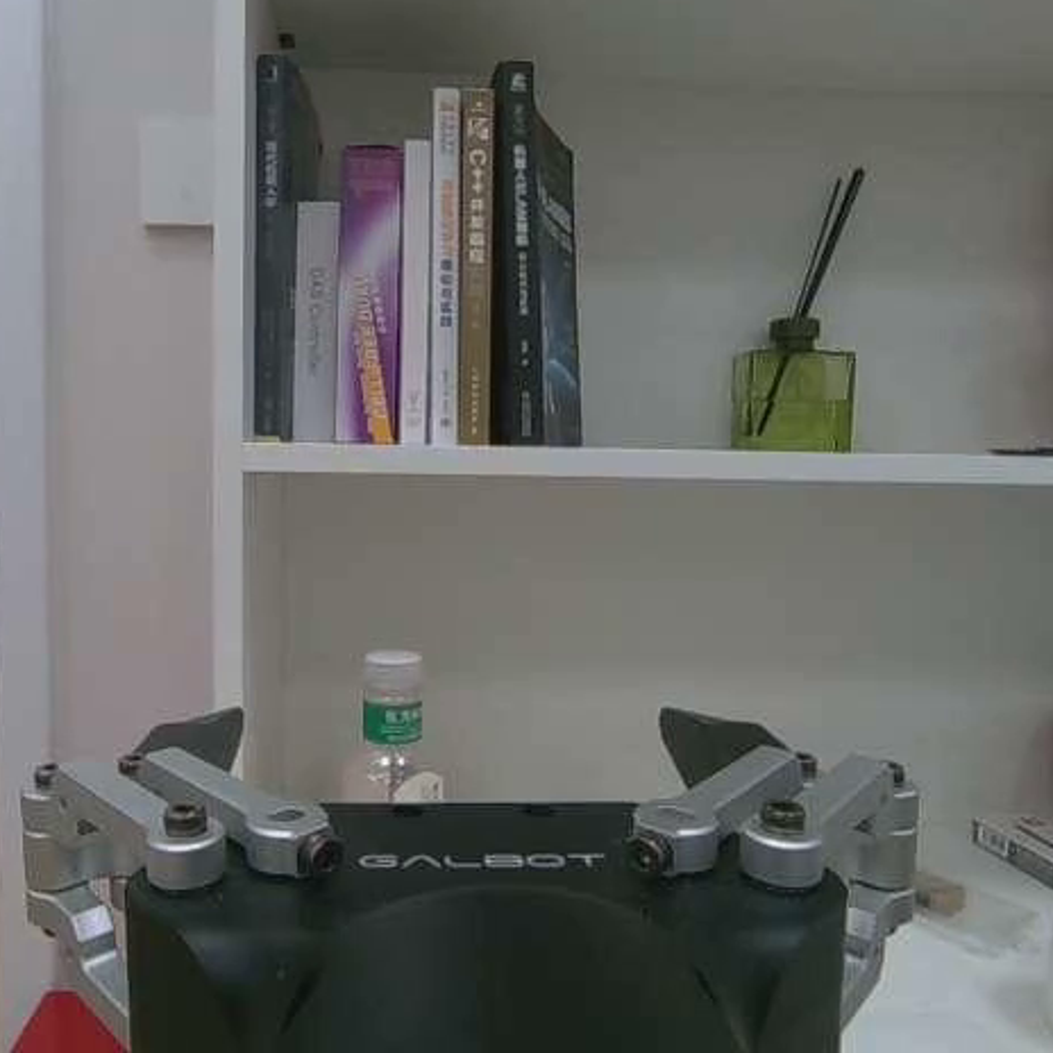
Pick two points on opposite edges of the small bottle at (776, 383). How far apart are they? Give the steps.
Real size ≈ 10.0 cm
Edge pixels: (733, 382), (853, 386)
Apparent size = √((853 − 733)² + (386 − 382)²) = 120 px
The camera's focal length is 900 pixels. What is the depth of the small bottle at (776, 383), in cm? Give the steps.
Distance = focal length × real size / apparent size = 900 × 10.0 / 120 = 75.0 cm
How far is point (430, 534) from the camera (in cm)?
79.5
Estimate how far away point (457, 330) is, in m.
0.593
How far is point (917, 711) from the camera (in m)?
0.823
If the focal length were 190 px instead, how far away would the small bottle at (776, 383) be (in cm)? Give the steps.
Distance = focal length × real size / apparent size = 190 × 10.0 / 120 = 15.8 cm
